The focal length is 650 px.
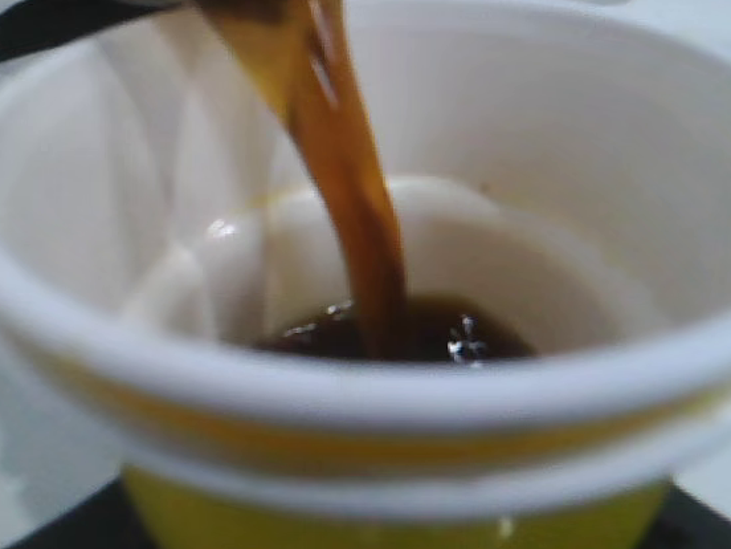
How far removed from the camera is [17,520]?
0.164 metres

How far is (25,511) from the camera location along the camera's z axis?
0.545ft

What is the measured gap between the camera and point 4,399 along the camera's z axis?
0.194 metres

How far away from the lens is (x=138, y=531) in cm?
7.3
